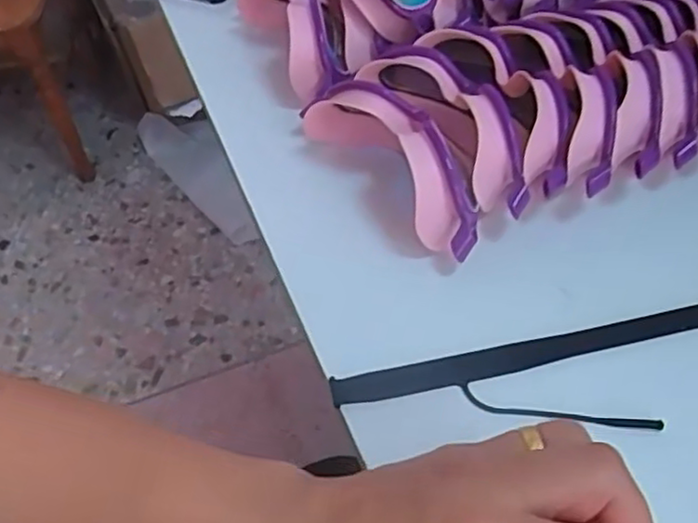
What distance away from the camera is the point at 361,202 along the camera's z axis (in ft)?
1.433

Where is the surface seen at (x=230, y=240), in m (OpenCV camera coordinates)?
(-0.233, -0.042, 1.369)

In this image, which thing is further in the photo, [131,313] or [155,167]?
[155,167]

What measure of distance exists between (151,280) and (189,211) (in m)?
0.174

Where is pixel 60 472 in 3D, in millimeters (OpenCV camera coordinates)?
(-118, 87, 285)

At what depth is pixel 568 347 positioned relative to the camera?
0.359 meters

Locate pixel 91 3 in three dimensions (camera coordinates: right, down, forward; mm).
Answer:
(-510, -512, 1377)

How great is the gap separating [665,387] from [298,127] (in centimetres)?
27.5

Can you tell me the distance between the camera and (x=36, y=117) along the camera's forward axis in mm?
1692

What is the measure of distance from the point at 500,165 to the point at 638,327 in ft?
0.374

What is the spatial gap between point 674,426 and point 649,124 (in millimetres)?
172

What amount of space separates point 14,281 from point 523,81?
3.964ft

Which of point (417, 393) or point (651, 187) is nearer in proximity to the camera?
point (417, 393)

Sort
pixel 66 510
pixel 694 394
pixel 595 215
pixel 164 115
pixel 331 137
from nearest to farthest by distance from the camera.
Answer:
pixel 66 510 < pixel 694 394 < pixel 595 215 < pixel 331 137 < pixel 164 115

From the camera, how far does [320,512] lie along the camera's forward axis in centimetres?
25.3

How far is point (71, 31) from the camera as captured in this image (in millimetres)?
1472

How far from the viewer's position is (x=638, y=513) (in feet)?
0.763

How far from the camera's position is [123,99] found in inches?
60.41

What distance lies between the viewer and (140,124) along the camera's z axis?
155.2 cm

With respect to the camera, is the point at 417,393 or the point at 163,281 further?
the point at 163,281

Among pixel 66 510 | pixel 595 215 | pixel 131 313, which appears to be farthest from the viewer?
pixel 131 313

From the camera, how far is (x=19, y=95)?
1691 mm

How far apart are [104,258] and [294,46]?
999 mm
